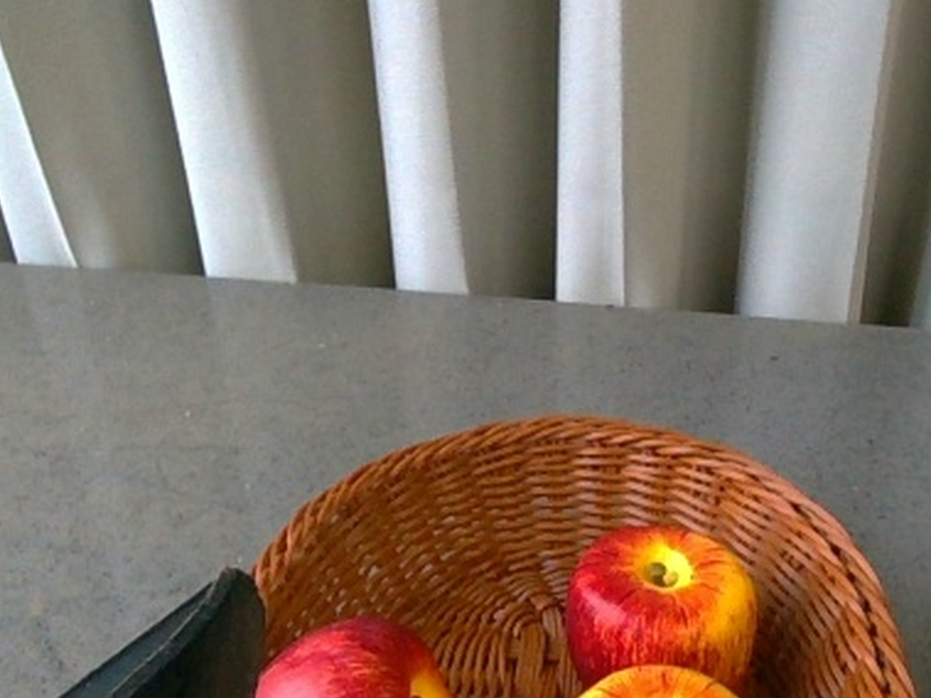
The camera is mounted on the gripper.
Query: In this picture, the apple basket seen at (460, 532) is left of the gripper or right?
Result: Horizontally, the apple basket seen at (460, 532) is offset from the gripper to the left.
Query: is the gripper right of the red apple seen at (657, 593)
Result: no
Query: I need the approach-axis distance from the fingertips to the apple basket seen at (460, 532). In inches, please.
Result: Along where the gripper points, the separation between its tips and the apple basket seen at (460, 532) is 10.6 in.
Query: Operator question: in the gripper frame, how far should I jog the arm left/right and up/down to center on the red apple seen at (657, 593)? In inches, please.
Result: The in-plane displacement from the gripper axis to the red apple seen at (657, 593) amounts to 1.0 in to the right and 6.1 in down.
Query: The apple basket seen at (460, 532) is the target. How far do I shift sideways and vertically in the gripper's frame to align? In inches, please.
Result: The sideways and vertical offset from the gripper's axis to the apple basket seen at (460, 532) is 2.1 in to the left and 7.8 in down.
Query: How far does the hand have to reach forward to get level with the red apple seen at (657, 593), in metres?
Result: The along-axis distance from the fingertips to the red apple seen at (657, 593) works out to 0.179 m.
